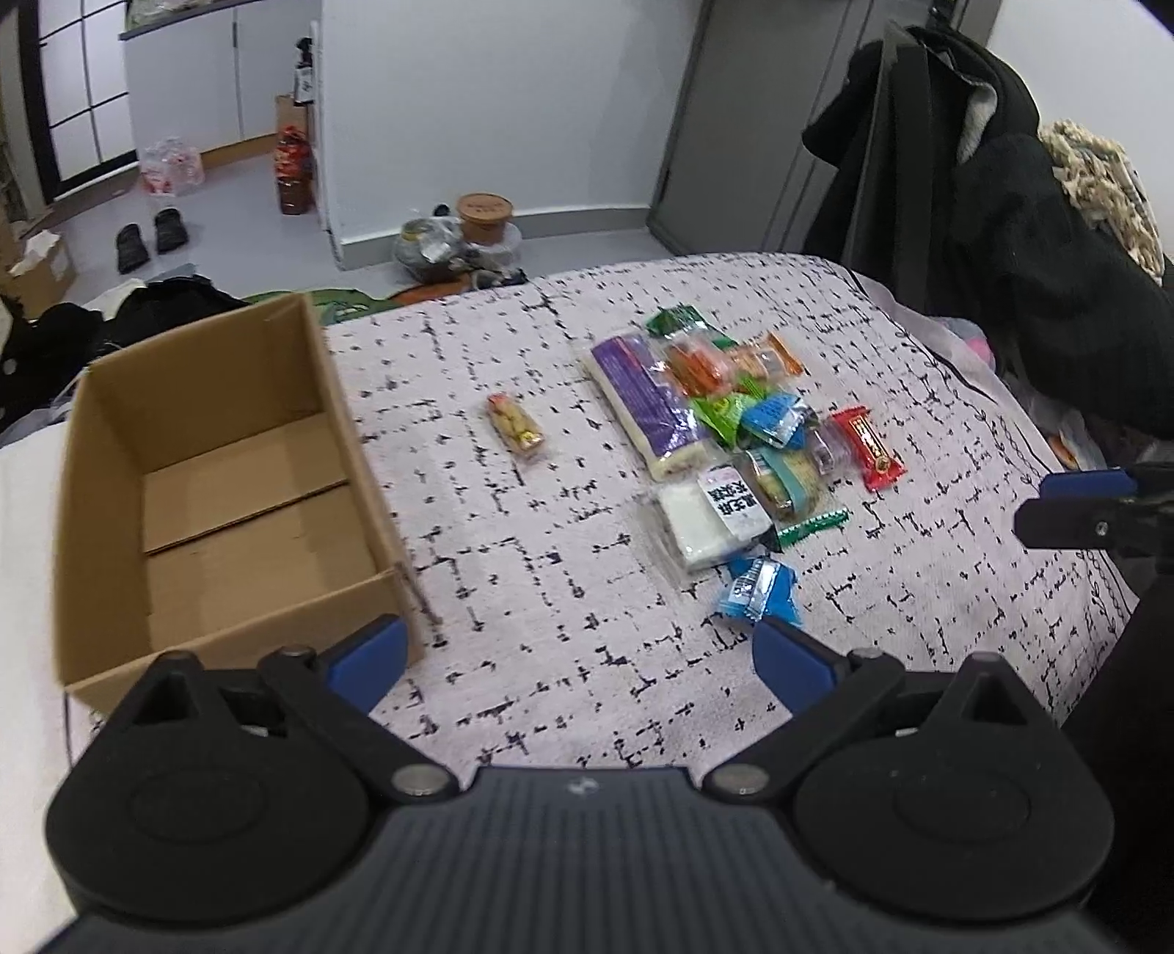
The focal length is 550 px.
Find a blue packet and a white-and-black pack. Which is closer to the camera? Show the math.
Blue packet: pixel (760, 591), depth: about 27.7 cm
White-and-black pack: pixel (716, 518), depth: about 31.1 cm
Compare the depths: 27.7 < 31.1
Closer: blue packet
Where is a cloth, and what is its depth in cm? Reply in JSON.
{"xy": [558, 529], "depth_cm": 32.4}
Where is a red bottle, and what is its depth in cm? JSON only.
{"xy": [294, 169], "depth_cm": 124.4}
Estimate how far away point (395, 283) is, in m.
1.207
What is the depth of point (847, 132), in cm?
61.5
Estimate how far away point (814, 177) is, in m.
0.996
